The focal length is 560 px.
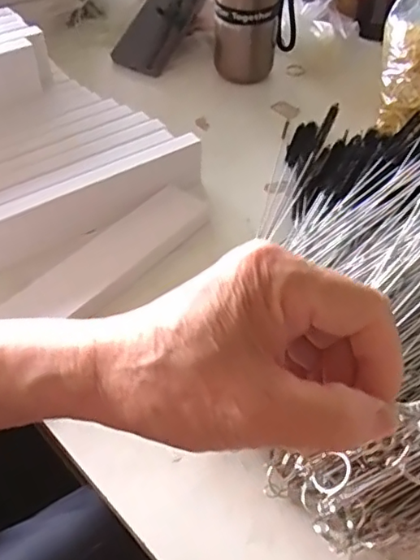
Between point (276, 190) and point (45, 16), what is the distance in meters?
0.438

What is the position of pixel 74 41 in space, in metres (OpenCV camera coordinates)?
(-0.188, -0.331, 0.780)

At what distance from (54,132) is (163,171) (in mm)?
111

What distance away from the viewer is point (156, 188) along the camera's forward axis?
527mm

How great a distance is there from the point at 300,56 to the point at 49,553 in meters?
0.612

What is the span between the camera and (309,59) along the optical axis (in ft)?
2.306

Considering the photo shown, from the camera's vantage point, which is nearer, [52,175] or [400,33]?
[52,175]

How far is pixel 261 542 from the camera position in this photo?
13.60 inches

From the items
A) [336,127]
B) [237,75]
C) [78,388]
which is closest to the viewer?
[78,388]

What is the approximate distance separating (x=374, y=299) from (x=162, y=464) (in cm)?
22.2

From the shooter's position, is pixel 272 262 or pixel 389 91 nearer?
pixel 272 262

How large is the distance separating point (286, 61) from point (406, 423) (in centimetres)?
51.6

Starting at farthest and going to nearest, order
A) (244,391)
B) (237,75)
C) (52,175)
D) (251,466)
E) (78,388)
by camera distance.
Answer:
(237,75) → (52,175) → (251,466) → (78,388) → (244,391)

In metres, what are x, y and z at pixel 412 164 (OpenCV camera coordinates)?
(0.169, -0.096, 0.467)

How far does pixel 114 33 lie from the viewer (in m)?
0.748

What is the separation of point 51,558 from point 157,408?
0.352 m

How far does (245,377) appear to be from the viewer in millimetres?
196

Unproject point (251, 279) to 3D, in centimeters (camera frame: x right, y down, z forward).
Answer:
(1.5, 0.0, 20.7)

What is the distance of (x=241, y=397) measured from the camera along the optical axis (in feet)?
0.643

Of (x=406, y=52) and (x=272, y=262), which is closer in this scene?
(x=272, y=262)

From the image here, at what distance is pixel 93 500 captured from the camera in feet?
1.740

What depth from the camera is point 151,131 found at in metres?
0.540

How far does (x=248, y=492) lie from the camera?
1.195 feet
